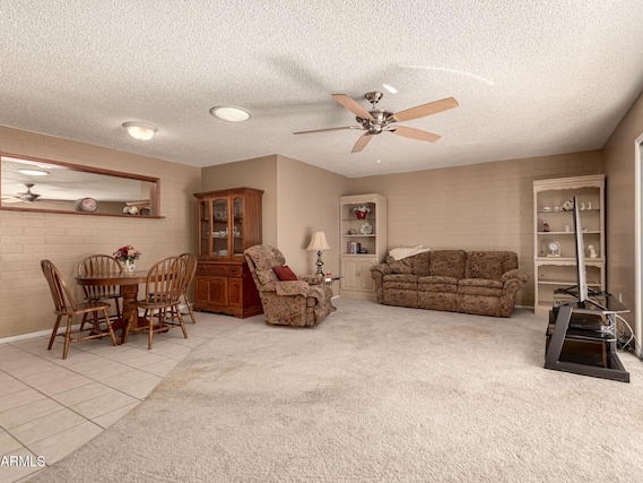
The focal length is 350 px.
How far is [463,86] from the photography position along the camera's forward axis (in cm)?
302

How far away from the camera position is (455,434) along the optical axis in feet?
6.27

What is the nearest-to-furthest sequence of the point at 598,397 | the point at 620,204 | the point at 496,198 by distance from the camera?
the point at 598,397
the point at 620,204
the point at 496,198

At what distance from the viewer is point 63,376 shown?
2.89m

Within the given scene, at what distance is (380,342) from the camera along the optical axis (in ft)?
12.3

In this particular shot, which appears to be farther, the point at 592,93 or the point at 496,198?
the point at 496,198

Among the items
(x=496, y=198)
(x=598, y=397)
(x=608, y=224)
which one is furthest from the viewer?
(x=496, y=198)

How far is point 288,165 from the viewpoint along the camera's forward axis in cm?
561

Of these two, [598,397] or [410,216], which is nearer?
[598,397]

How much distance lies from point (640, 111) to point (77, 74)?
4826 mm

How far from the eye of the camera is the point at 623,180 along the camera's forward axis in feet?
12.5

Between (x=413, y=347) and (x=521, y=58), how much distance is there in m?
2.66

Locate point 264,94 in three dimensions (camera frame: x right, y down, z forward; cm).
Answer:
(-51, -132, 317)

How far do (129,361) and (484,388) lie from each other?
9.90 feet

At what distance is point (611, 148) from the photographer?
440cm

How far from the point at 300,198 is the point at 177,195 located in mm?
2031

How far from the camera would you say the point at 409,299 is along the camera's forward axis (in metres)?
5.68

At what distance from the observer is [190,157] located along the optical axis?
5.54m

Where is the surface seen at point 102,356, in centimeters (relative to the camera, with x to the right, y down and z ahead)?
(-209, 110, 338)

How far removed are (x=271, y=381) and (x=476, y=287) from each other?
3616mm

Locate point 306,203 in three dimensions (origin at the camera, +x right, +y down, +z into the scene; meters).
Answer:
(-0.25, -0.66, 6.05)

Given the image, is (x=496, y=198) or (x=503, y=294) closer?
(x=503, y=294)

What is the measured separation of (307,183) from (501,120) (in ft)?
10.3
